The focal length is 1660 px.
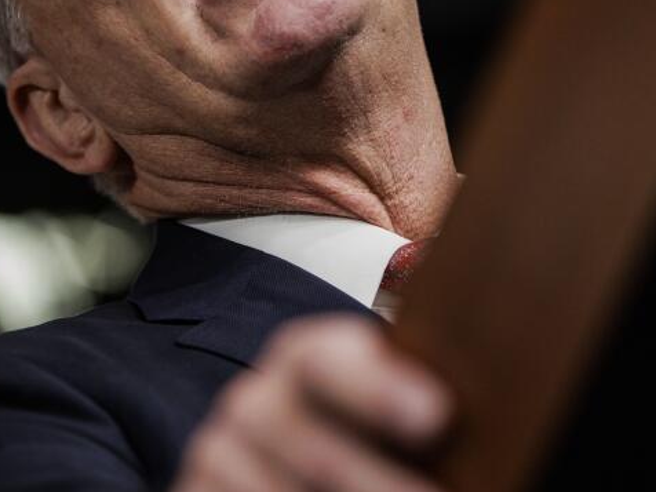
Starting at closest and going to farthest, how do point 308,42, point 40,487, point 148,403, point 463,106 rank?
point 40,487
point 148,403
point 308,42
point 463,106

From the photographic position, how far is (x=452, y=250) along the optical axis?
0.53 m

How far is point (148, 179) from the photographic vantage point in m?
1.58

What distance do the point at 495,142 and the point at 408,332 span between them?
0.22 ft

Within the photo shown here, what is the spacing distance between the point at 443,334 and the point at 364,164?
1.01 meters

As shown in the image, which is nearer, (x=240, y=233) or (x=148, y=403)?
(x=148, y=403)

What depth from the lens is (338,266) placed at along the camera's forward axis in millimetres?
1399

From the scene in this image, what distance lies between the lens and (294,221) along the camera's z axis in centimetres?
147

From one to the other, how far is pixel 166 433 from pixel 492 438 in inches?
24.7

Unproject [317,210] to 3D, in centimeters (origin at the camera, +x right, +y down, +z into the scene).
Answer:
(-1, -3, 149)

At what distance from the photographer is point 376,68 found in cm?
149

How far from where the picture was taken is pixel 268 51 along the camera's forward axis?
1.41m

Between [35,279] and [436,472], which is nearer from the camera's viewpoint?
[436,472]

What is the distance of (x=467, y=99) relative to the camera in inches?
178

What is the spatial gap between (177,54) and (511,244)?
991mm

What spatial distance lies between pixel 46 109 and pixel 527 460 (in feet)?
4.29

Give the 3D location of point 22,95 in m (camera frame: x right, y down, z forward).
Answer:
(-0.32, -0.16, 1.73)

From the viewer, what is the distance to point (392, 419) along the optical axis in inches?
19.6

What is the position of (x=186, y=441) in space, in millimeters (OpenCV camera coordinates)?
(-91, 126, 1090)

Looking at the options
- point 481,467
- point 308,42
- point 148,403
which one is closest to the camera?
point 481,467

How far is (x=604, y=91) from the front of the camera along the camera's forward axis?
482mm

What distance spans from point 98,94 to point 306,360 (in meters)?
1.08

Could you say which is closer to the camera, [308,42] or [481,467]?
[481,467]
